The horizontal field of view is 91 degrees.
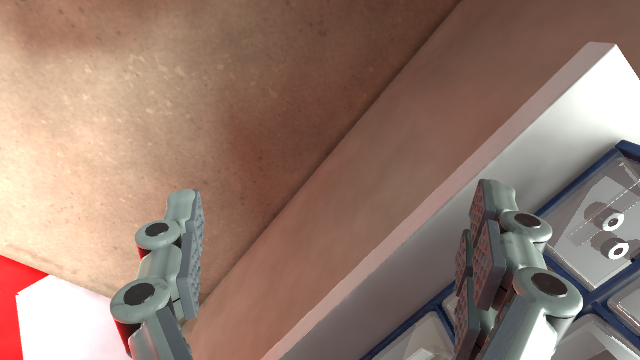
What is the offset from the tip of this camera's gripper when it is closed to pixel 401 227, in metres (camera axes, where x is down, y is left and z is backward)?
(0.027, -0.066, -0.136)

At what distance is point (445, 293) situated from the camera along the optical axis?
293mm

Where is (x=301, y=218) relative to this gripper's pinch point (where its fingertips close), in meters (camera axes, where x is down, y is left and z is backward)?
(0.122, 0.072, -0.989)

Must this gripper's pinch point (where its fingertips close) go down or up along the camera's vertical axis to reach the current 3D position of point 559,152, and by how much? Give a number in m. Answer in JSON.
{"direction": "up", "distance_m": 0.036}

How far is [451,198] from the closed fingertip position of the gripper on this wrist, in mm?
146

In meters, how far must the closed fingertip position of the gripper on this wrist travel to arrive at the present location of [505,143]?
0.17

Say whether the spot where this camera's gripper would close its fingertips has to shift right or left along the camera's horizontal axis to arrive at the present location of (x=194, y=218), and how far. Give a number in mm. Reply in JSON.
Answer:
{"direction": "left", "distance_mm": 54}

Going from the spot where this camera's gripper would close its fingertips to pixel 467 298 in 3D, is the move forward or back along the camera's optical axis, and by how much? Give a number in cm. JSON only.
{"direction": "back", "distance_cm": 3.5}

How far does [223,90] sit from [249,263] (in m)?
0.69

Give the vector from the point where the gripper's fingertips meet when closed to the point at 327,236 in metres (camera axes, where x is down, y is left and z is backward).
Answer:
(0.145, -0.016, -0.760)

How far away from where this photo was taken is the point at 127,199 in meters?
1.27

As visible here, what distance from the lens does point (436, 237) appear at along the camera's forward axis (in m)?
0.27

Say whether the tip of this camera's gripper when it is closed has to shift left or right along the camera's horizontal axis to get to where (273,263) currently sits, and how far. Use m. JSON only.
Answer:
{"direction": "left", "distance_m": 0.168}

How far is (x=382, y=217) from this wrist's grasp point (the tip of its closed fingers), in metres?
0.62

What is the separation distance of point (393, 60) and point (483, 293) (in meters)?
1.15

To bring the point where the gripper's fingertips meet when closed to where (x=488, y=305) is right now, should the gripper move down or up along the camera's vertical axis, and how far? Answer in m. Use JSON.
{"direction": "down", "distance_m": 0.022}

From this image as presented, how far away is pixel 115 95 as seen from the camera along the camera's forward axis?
1.09m

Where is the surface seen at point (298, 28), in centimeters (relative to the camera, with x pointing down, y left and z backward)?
(-50.1, 7.1, -105.3)

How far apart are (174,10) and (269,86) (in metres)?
0.37

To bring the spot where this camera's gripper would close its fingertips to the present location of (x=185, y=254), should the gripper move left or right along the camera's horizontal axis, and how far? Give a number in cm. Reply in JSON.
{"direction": "left", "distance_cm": 5.0}
